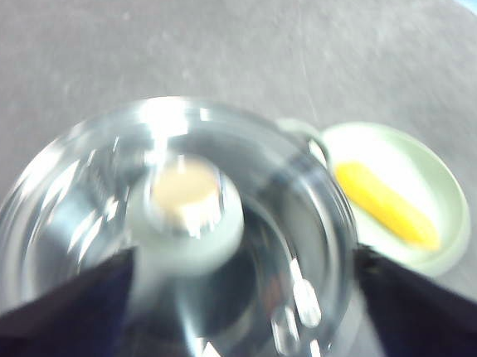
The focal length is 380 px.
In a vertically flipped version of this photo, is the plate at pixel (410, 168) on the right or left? Right.
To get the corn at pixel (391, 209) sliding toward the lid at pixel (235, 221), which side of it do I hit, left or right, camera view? Right.
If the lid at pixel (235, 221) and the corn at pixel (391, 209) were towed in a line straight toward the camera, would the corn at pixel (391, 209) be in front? No.
